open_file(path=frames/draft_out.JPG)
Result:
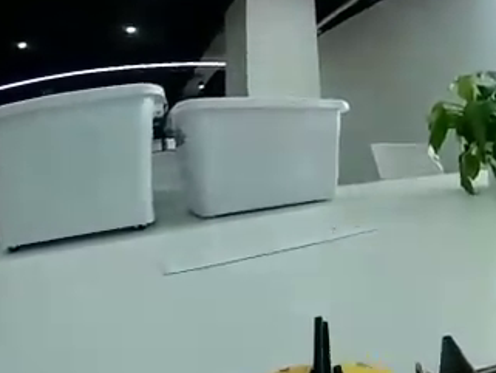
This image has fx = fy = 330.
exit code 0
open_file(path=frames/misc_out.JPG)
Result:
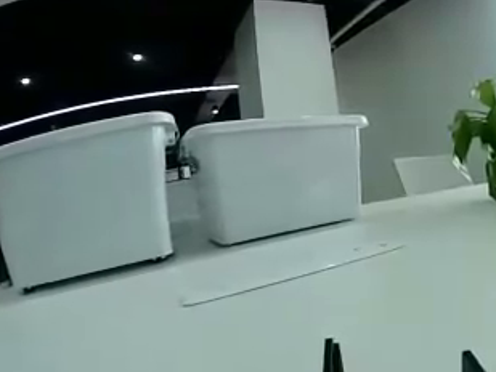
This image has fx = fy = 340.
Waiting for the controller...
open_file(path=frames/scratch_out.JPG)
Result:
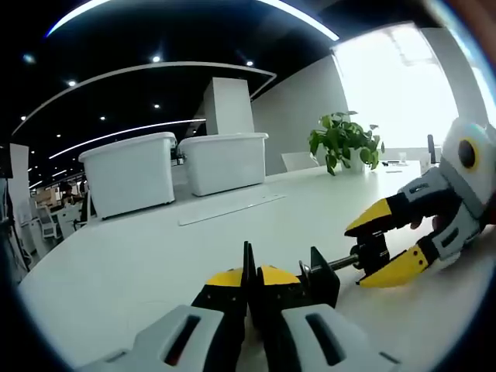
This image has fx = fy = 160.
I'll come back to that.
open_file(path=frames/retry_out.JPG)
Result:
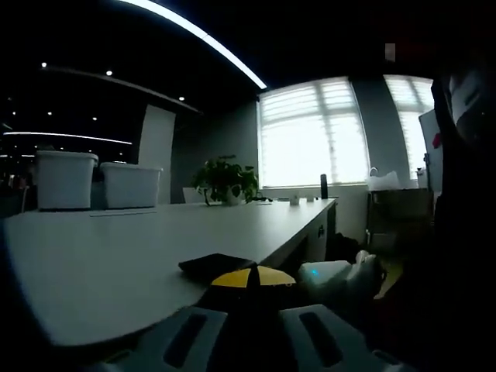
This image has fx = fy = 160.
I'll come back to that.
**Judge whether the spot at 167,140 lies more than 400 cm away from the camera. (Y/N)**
N

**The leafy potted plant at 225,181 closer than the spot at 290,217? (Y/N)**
N

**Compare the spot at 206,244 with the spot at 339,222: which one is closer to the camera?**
spot at 206,244

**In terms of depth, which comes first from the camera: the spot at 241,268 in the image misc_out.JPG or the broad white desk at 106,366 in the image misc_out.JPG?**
broad white desk at 106,366 in the image misc_out.JPG

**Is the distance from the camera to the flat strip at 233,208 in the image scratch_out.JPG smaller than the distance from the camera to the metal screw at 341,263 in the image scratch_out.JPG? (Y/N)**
N

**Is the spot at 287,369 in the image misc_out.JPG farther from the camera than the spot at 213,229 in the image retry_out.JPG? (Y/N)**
N

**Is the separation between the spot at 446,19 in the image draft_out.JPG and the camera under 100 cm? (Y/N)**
N

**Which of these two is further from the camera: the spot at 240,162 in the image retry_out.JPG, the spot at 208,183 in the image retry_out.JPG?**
spot at 240,162 in the image retry_out.JPG

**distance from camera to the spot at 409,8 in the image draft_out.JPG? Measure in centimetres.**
267.5

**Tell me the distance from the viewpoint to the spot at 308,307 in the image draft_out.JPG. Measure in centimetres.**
22.8

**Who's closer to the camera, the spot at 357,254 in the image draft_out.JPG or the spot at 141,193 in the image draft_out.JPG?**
spot at 357,254 in the image draft_out.JPG

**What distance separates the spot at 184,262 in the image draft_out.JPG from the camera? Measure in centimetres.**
38.7

